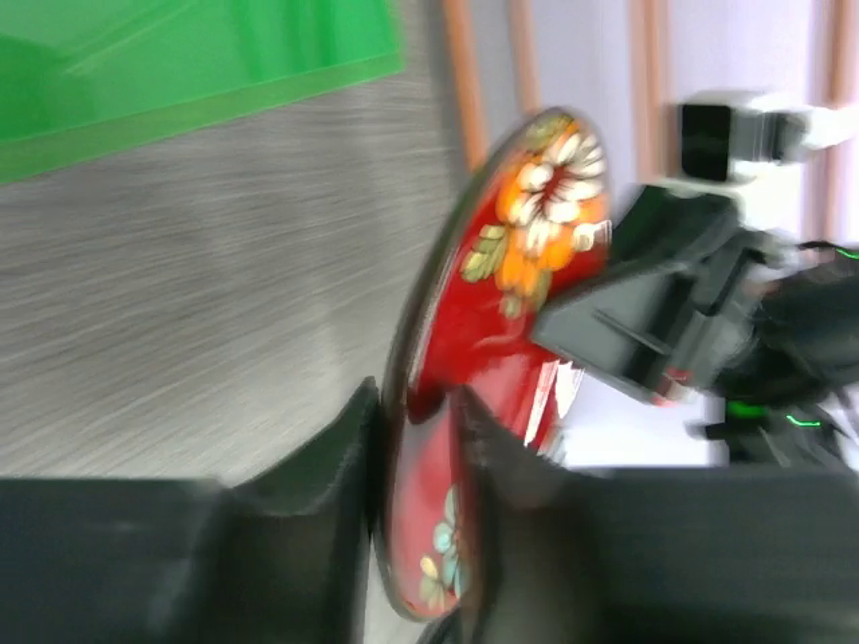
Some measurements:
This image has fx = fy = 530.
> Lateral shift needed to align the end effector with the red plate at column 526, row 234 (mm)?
35 millimetres right
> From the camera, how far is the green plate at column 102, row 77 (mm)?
Approximately 200 millimetres
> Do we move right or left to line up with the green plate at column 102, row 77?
Left
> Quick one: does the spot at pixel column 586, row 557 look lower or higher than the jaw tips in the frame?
Lower
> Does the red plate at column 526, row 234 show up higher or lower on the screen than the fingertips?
Higher
